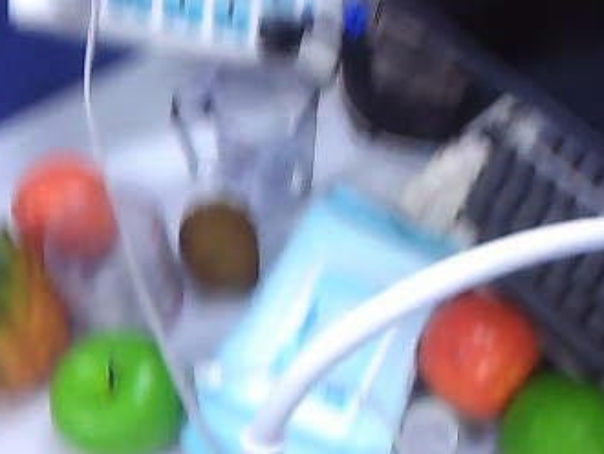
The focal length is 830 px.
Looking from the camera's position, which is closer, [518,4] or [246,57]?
[518,4]

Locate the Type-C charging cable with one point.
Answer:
(531, 251)

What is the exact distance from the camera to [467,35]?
49.0cm

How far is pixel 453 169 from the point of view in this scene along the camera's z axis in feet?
2.040

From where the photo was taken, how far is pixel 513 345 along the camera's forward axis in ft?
1.686

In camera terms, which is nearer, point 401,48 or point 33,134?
point 401,48

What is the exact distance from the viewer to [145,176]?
0.682 metres

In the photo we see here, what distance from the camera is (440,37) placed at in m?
0.514

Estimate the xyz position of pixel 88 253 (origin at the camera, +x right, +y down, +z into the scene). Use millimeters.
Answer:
(-147, 18, 586)

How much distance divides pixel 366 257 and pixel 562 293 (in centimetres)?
13.5

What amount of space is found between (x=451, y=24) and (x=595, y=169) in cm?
18.1

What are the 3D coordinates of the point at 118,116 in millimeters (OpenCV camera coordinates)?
(-158, -95, 719)

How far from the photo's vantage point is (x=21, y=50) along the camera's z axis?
26.05 inches

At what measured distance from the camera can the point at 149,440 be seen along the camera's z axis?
1.736ft

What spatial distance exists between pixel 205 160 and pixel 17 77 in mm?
165

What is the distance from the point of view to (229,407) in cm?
53.6

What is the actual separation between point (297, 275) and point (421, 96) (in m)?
0.182

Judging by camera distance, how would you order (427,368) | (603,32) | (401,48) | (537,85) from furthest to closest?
1. (401,48)
2. (427,368)
3. (537,85)
4. (603,32)
